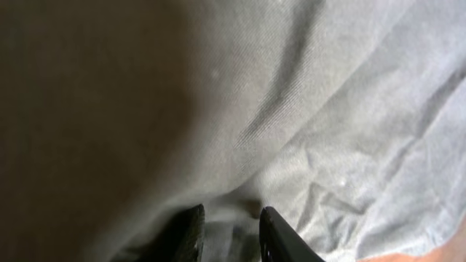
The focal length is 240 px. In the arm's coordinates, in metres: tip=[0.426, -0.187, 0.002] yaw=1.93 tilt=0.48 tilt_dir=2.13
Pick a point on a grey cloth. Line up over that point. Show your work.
Grey cloth: at (148, 102)
Going straight down, the gripper lands at: (227, 210)
Offset right in the picture ≈ -0.026 m
Offset up in the picture ≈ 0.047 m
Picture right, in the arm's axes = (cos(yaw), sin(yaw)) = (cos(1.93), sin(1.93)) = (-0.352, 0.936)
Picture up, in the arm's axes = (-sin(yaw), cos(yaw)) = (-0.936, -0.352)
Move = offset right · picture right + offset up · picture up = -0.026 · (-0.352, 0.936) + 0.047 · (-0.936, -0.352) = (-0.035, -0.041) m
Goal = tip + move = (0.426, -0.187) + (-0.035, -0.041) = (0.391, -0.228) m
Distance to move = √((-0.035)² + (-0.041)²) = 0.054 m
Lined up already (within 0.02 m)? 0.054 ≥ 0.02, so no
